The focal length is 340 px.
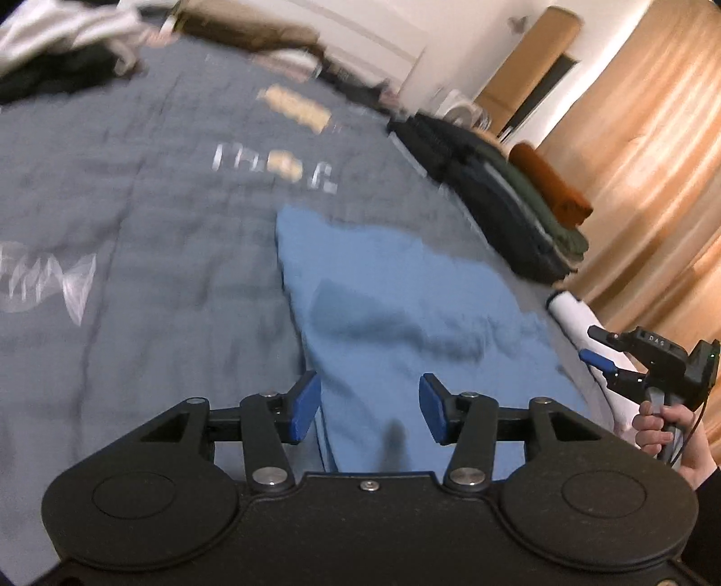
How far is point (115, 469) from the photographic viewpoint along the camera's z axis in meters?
0.050

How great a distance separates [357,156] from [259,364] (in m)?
0.556

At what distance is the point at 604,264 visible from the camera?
128.3 cm

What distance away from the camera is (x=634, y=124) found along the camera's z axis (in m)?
1.113

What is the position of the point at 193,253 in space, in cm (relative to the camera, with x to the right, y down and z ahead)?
(-15.1, -3.9, 25.8)

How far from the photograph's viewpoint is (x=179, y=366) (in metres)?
0.189

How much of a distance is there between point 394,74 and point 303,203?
5.435 ft

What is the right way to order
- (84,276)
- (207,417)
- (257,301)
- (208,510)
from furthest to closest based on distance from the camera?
(257,301) → (84,276) → (207,417) → (208,510)

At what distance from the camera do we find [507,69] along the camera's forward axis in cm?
165.0

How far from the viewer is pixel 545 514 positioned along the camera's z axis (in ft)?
0.148

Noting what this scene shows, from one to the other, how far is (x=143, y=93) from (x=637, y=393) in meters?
0.866

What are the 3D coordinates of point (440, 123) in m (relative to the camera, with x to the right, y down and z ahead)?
(0.204, -0.511, 0.883)

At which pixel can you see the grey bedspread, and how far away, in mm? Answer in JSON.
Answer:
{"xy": [135, 203], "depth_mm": 249}

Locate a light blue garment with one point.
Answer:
(406, 316)

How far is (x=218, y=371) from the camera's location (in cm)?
20.4

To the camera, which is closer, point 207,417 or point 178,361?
point 207,417

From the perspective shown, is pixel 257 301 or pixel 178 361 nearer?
pixel 178 361

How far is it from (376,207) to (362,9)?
1481 millimetres

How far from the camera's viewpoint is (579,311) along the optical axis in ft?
1.938
